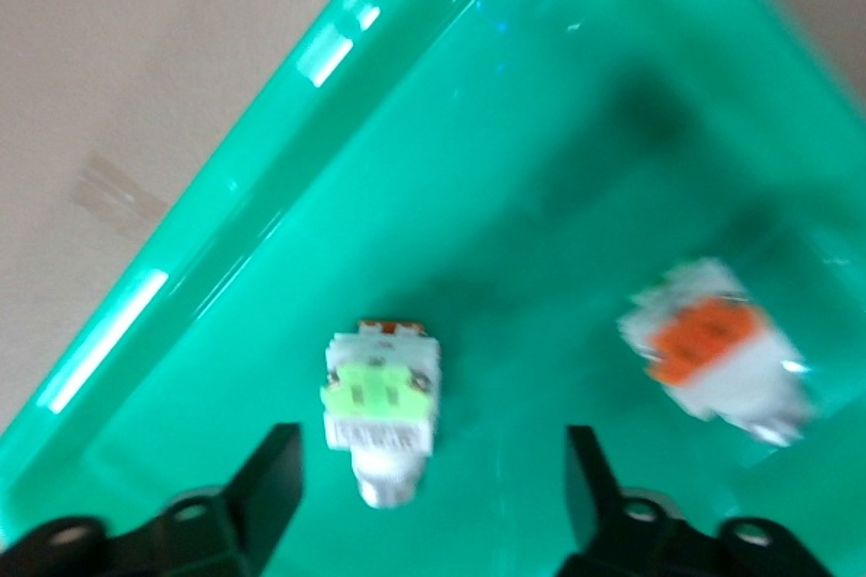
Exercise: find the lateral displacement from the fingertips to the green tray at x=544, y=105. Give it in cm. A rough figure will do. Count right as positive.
3

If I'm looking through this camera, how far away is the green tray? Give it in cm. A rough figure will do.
17

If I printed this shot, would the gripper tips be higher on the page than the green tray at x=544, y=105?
no

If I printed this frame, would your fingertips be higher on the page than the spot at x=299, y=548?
yes

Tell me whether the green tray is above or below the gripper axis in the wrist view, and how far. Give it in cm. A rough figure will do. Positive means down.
-10

